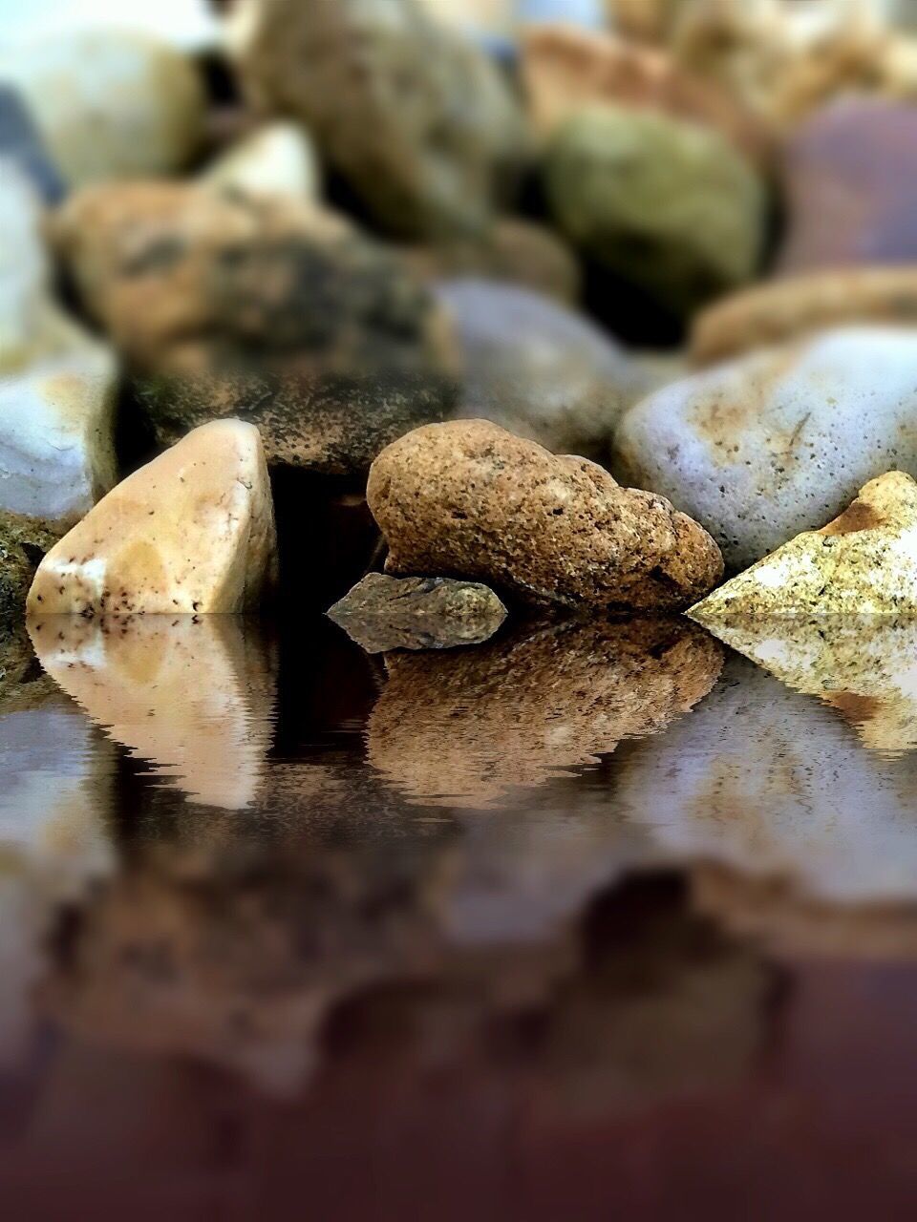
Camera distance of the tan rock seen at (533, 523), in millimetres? 316
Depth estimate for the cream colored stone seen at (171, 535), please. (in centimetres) 32.5
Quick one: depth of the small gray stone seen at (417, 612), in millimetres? 314
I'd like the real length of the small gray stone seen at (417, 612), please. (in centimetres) 2.9
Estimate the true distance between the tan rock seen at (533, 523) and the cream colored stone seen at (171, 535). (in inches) 2.4
